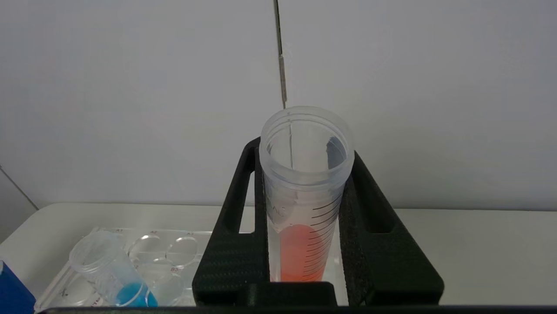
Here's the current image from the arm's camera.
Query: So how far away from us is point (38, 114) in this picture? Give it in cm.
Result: 33.9 cm
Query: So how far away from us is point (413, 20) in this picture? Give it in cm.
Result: 23.4 cm
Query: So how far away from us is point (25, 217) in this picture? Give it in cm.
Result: 48.6 cm
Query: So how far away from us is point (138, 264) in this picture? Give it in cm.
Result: 33.2 cm
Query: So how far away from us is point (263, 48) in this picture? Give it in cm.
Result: 26.0 cm
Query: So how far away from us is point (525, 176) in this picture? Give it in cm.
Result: 31.9 cm
